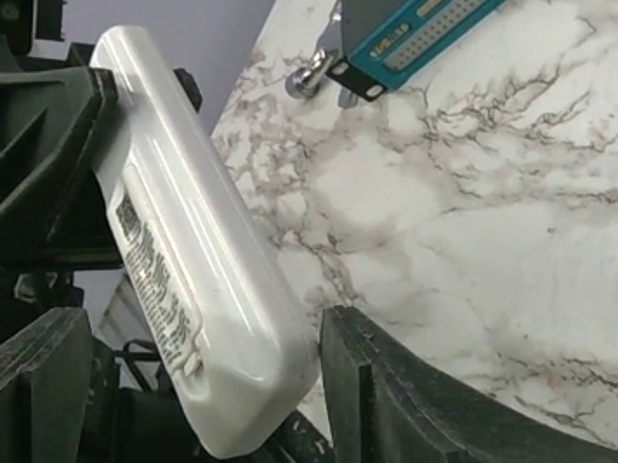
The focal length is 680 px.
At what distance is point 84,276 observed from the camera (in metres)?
0.715

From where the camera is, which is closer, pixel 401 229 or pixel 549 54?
pixel 549 54

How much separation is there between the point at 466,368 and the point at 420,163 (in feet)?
0.437

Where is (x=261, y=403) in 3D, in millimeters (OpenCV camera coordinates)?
(-11, 38, 152)

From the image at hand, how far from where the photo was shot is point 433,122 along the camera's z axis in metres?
0.419

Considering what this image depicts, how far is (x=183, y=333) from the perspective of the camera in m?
0.166

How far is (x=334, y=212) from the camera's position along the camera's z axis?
1.522 ft

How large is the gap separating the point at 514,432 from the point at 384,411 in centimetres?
1.8

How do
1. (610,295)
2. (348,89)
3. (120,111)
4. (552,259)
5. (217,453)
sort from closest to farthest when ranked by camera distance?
(217,453), (120,111), (610,295), (552,259), (348,89)

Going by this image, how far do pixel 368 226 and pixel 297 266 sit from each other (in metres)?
0.069

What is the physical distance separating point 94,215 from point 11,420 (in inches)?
6.32

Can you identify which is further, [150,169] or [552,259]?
[552,259]

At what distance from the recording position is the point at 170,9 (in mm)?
682

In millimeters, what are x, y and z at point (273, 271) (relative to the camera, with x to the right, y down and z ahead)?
(-9, 9, 163)

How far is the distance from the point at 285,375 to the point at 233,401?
0.63 inches

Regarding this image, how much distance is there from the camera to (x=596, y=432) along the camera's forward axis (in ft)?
0.886

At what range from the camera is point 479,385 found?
12.60 inches

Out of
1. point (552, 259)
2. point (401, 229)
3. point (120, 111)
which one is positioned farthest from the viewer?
point (401, 229)

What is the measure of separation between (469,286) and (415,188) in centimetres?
8.3

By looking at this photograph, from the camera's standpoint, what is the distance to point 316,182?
497 millimetres

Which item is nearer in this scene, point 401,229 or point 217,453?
point 217,453

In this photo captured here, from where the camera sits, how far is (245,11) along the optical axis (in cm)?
71.7

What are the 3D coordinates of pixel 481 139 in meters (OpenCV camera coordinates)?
(0.092, -0.050, 0.381)
